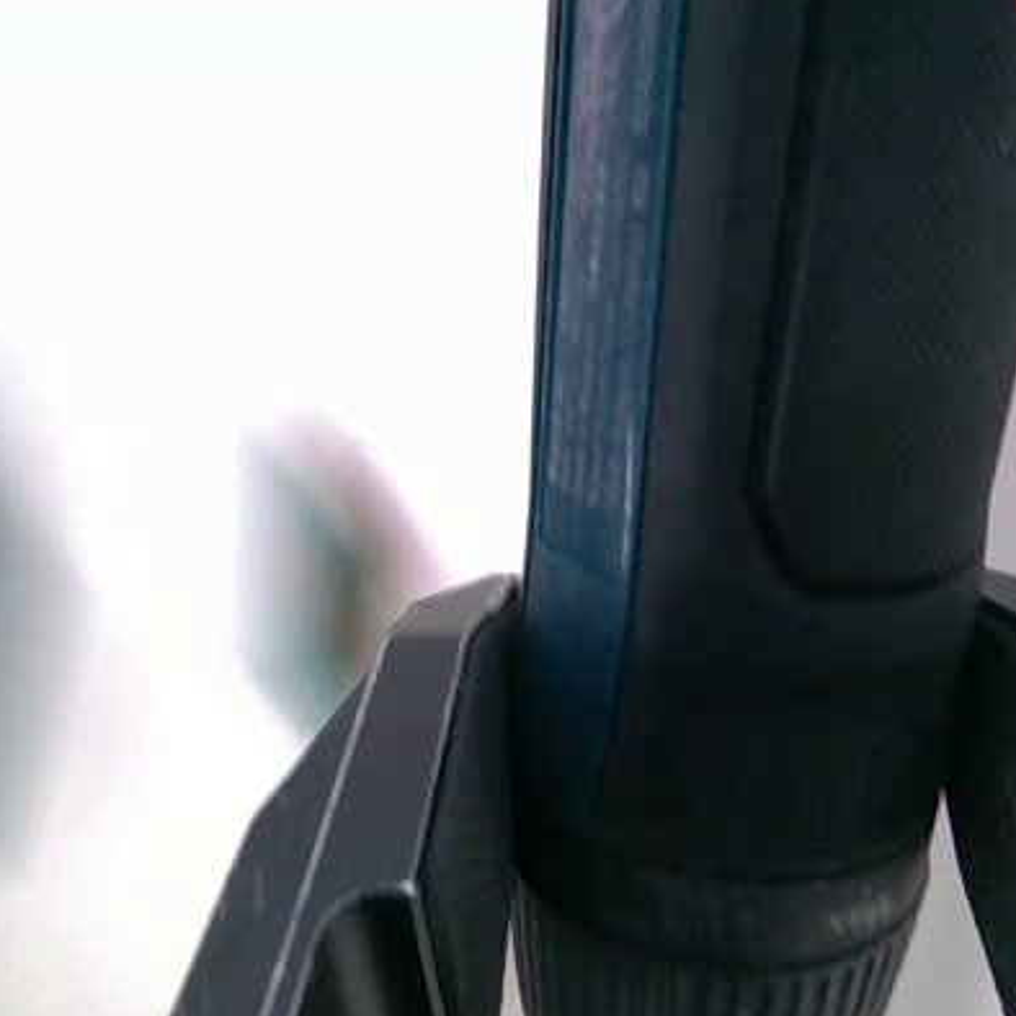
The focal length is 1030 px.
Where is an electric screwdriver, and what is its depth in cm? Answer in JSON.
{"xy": [808, 125], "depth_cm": 6.0}
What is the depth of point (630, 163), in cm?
6.5
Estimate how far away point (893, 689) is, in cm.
7.3
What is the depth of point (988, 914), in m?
0.08
